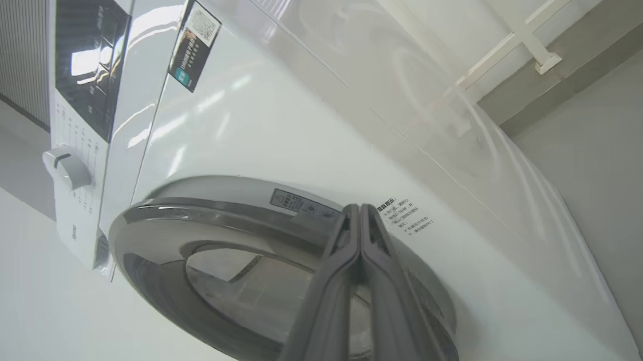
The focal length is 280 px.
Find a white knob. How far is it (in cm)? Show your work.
Pixel: (66, 167)
Endpoints: (53, 149), (79, 187)
Span in pixels = sqrt((79 - 53)**2 + (187 - 149)**2) = 46 px
Actual span ~ 5.1 cm
Depth = focal length * actual span / span in pixels = 280 * 5.1 / 46 = 31.0 cm
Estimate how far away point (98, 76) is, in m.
0.232
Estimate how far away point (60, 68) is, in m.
0.244
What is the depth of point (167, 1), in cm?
17.7
